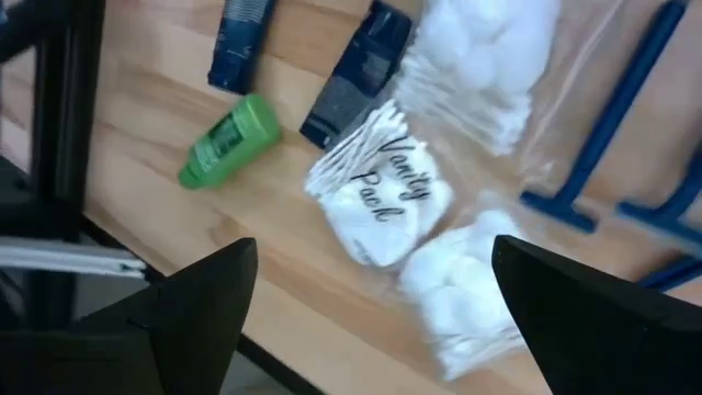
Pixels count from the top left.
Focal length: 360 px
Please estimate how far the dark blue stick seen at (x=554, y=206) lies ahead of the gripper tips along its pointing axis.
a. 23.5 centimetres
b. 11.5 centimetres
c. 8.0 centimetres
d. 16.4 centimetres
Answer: c. 8.0 centimetres
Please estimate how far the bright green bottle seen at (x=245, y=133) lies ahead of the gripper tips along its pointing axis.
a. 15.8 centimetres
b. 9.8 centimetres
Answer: a. 15.8 centimetres
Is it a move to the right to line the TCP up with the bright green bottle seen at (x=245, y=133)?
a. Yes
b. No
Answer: b. No
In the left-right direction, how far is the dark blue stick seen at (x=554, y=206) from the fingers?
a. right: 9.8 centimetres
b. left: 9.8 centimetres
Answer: a. right: 9.8 centimetres
